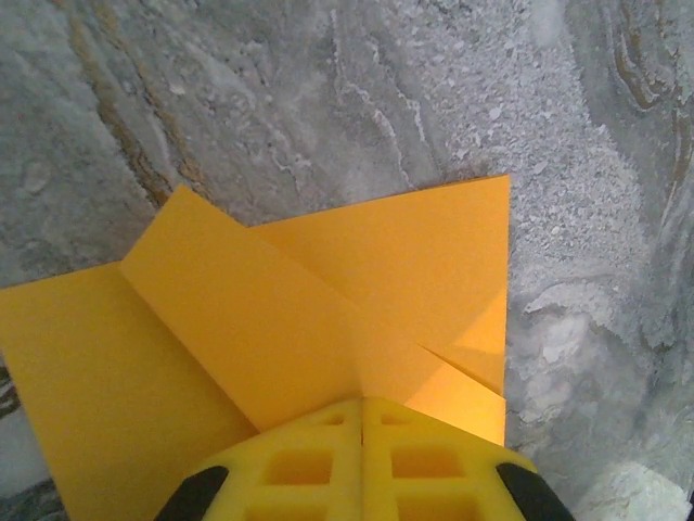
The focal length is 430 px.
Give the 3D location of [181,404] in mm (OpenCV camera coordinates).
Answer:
(-28, 23, 69)

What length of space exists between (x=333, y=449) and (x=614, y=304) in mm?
127

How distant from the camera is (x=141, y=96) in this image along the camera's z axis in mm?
59

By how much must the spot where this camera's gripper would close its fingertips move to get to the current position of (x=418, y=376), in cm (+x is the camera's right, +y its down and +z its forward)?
(1.4, -0.9, 0.5)

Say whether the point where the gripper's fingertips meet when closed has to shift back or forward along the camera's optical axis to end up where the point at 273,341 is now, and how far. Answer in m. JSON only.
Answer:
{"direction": "back", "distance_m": 0.018}

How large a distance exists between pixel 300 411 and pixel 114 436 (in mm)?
31

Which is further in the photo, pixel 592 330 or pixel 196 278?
pixel 592 330

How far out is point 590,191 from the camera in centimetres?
12.6

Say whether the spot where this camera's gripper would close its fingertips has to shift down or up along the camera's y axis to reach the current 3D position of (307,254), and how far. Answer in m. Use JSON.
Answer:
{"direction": "up", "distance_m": 0.036}

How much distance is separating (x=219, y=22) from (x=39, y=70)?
0.97 inches

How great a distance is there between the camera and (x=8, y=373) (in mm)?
57

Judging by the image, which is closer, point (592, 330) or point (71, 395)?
point (71, 395)

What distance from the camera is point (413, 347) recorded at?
0.10 meters

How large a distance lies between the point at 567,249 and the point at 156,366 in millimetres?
114

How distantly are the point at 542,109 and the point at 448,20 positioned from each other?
1.47 inches

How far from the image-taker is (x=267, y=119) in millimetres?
69

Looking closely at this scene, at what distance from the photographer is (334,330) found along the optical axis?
0.08 metres

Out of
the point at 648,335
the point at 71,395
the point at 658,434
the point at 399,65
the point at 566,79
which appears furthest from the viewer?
the point at 658,434

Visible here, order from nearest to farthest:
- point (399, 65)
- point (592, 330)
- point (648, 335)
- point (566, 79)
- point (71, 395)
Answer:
1. point (71, 395)
2. point (399, 65)
3. point (566, 79)
4. point (592, 330)
5. point (648, 335)

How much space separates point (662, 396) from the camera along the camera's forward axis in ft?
0.65

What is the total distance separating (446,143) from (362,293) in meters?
0.04

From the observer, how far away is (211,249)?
0.07 meters

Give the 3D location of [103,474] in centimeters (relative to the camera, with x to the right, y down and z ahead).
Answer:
(-3.8, 3.3, 6.5)

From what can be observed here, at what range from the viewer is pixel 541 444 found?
0.472ft

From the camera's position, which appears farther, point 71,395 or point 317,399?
point 317,399

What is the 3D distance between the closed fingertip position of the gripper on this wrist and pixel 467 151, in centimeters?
6.5

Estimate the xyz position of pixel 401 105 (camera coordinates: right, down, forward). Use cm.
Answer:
(1.0, -3.0, 8.3)
